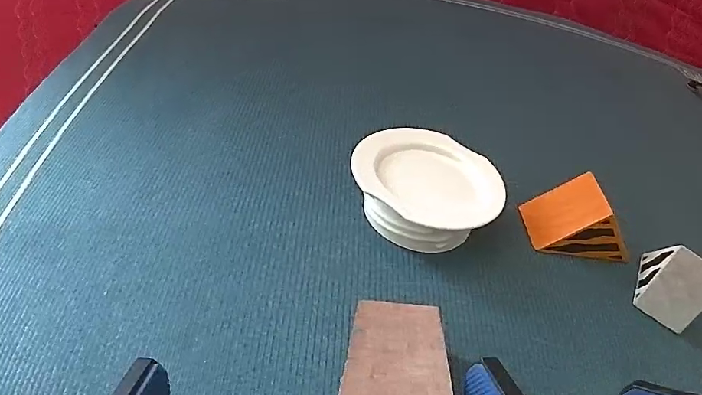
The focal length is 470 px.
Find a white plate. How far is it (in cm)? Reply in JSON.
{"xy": [429, 181], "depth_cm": 19.2}
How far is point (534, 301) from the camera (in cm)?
17.7
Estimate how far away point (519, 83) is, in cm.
32.7
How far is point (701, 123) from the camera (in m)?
0.354
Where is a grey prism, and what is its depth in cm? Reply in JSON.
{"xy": [682, 285], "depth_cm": 15.8}
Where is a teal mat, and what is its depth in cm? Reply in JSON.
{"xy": [164, 158], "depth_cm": 21.7}
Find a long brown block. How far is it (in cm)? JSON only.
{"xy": [398, 373], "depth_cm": 11.5}
